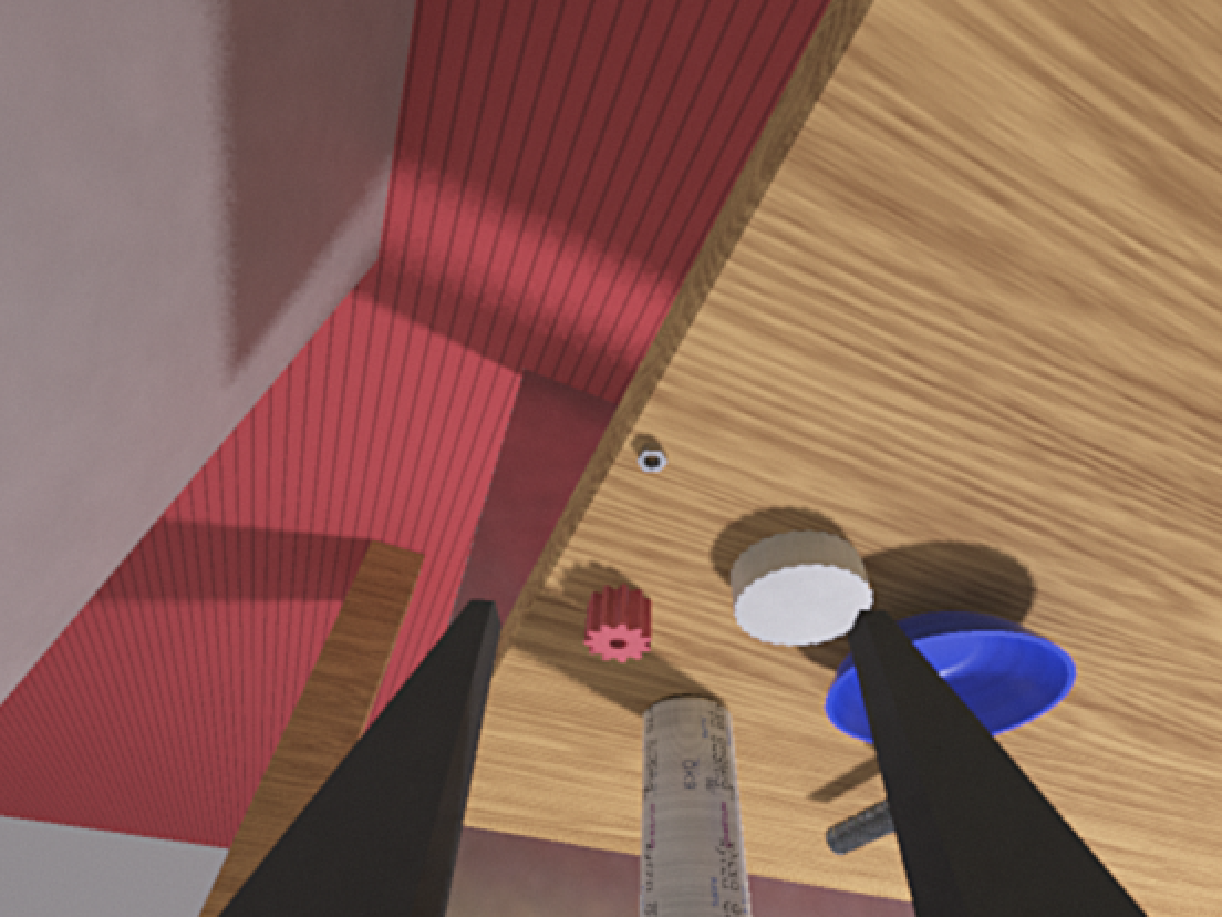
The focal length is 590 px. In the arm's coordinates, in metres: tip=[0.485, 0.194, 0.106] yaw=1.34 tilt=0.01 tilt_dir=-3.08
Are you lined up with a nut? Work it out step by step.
Nut: at (656, 461)
Going straight down, the gripper lands at: (667, 378)
Error right in the picture ~ -0.003 m
Error up in the picture ~ -0.035 m
Picture right, in the arm's axes = (cos(yaw), sin(yaw)) = (cos(1.34), sin(1.34)) = (0.229, 0.973)
Picture up, in the arm's axes = (-sin(yaw), cos(yaw)) = (-0.973, 0.229)
Move = error right * picture right + error up * picture up = -0.003 * (0.229, 0.973) + (-0.035) * (-0.973, 0.229) = (0.033, -0.011) m
New position = tip + move = (0.485, 0.194) + (0.033, -0.011) = (0.518, 0.183) m
Length of the move = sqrt(0.033**2 + (-0.011)**2) = 0.035 m
Lined up (within 0.02 m)? 0.035 >= 0.02, so no
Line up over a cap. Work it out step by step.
Cap: at (798, 588)
Going straight down, the gripper lands at: (667, 378)
Error right in the picture ~ 0.057 m
Error up in the picture ~ -0.087 m
Picture right, in the arm's axes = (cos(yaw), sin(yaw)) = (cos(1.34), sin(1.34)) = (0.229, 0.973)
Picture up, in the arm's axes = (-sin(yaw), cos(yaw)) = (-0.973, 0.229)
Move = error right * picture right + error up * picture up = 0.057 * (0.229, 0.973) + (-0.087) * (-0.973, 0.229) = (0.098, 0.036) m
New position = tip + move = (0.485, 0.194) + (0.098, 0.036) = (0.583, 0.230) m
Length of the move = sqrt(0.098**2 + 0.036**2) = 0.104 m
Lined up before moving (within 0.02 m)? 0.104 >= 0.02, so no
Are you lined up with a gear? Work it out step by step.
Gear: at (618, 623)
Going straight down, the gripper lands at: (667, 378)
Error right in the picture ~ -0.017 m
Error up in the picture ~ -0.112 m
Picture right, in the arm's axes = (cos(yaw), sin(yaw)) = (cos(1.34), sin(1.34)) = (0.229, 0.973)
Picture up, in the arm's axes = (-sin(yaw), cos(yaw)) = (-0.973, 0.229)
Move = error right * picture right + error up * picture up = -0.017 * (0.229, 0.973) + (-0.112) * (-0.973, 0.229) = (0.105, -0.042) m
New position = tip + move = (0.485, 0.194) + (0.105, -0.042) = (0.590, 0.152) m
Length of the move = sqrt(0.105**2 + (-0.042)**2) = 0.113 m
Lined up (within 0.02 m)? 0.113 >= 0.02, so no
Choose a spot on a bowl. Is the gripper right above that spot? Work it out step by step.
Bowl: at (972, 667)
Going straight down, the gripper lands at: (667, 378)
Error right in the picture ~ 0.165 m
Error up in the picture ~ -0.167 m
Picture right, in the arm's axes = (cos(yaw), sin(yaw)) = (cos(1.34), sin(1.34)) = (0.229, 0.973)
Picture up, in the arm's axes = (-sin(yaw), cos(yaw)) = (-0.973, 0.229)
Move = error right * picture right + error up * picture up = 0.165 * (0.229, 0.973) + (-0.167) * (-0.973, 0.229) = (0.200, 0.122) m
New position = tip + move = (0.485, 0.194) + (0.200, 0.122) = (0.685, 0.316) m
Length of the move = sqrt(0.200**2 + 0.122**2) = 0.234 m
Lined up (within 0.02 m)? 0.234 >= 0.02, so no
